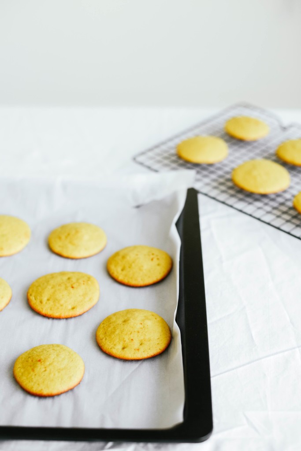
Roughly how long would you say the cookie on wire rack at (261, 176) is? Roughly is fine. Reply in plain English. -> About 3 inches, I think.
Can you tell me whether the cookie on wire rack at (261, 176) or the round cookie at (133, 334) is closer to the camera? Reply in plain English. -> The round cookie is closer to the camera.
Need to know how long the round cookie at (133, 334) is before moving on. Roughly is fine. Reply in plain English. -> I'd guess 3 inches.
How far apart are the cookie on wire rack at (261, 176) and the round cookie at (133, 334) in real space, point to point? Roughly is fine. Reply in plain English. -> I'd say 12 inches.
